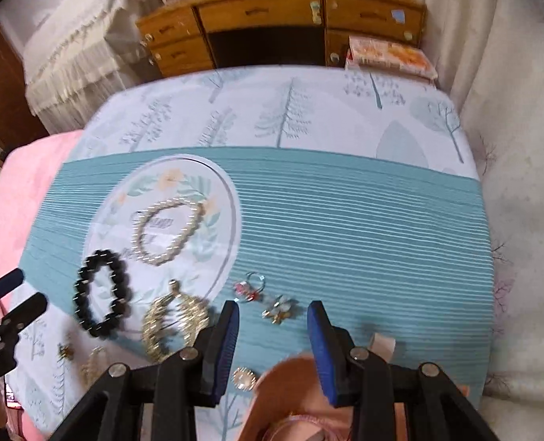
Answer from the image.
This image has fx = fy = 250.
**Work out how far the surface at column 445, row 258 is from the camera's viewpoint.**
The camera is 169 mm from the surface at column 445, row 258.

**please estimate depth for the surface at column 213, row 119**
Its depth is about 287 mm.

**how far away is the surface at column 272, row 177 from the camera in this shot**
That's 230 mm.

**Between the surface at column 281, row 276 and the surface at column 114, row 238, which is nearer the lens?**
The surface at column 281, row 276 is closest.

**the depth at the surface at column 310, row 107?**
Approximately 272 mm.

